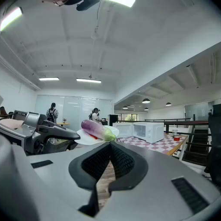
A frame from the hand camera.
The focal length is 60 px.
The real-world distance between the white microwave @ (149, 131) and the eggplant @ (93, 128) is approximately 0.80 meters.
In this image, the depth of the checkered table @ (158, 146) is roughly 0.58 meters.
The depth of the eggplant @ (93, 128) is 0.19 meters.
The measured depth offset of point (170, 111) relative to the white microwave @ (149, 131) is 3.31 meters.
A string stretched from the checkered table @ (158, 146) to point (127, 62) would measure 3.51 meters.
